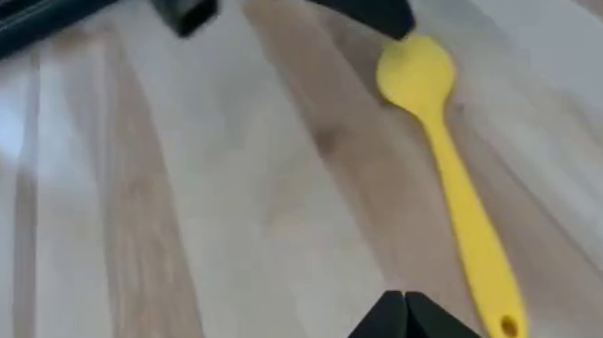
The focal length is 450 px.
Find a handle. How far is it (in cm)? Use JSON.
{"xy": [492, 281], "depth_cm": 18.7}
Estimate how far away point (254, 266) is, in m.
0.223
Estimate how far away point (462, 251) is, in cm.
19.9
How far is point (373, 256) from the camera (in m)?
0.209
